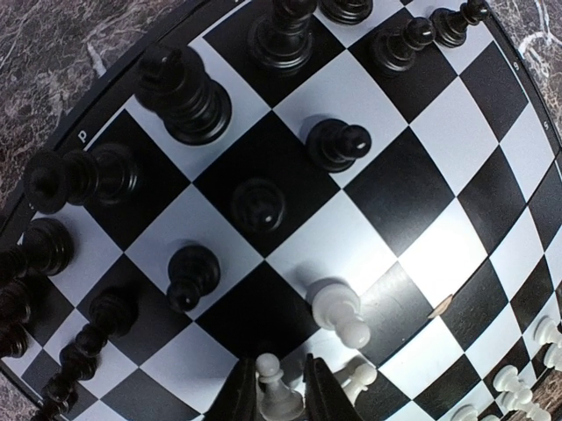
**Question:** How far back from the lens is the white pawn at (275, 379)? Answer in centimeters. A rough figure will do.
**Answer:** 9 cm from the camera.

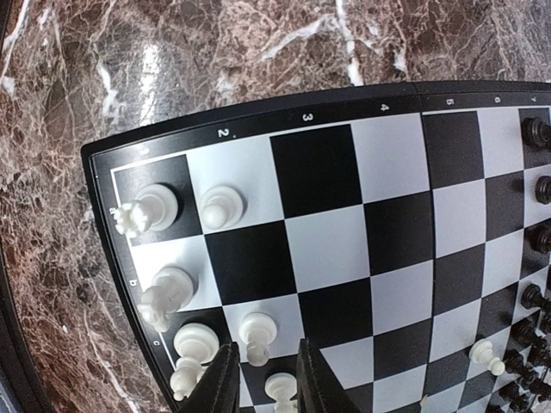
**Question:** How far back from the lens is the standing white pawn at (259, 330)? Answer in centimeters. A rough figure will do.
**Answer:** 12 cm from the camera.

